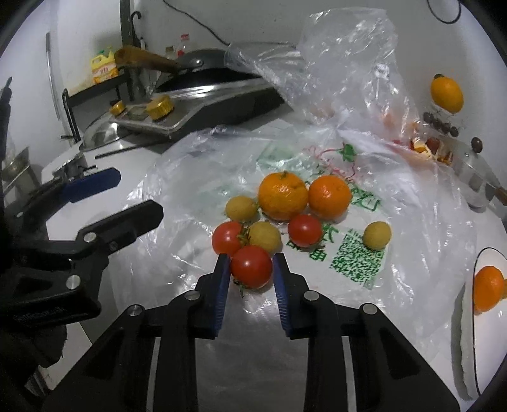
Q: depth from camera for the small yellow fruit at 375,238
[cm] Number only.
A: 13.4
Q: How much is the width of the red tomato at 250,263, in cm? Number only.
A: 2.5
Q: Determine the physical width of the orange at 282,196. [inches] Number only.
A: 1.6
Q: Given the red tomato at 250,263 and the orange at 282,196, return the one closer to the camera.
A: red tomato
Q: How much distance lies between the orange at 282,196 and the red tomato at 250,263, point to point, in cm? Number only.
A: 6.4
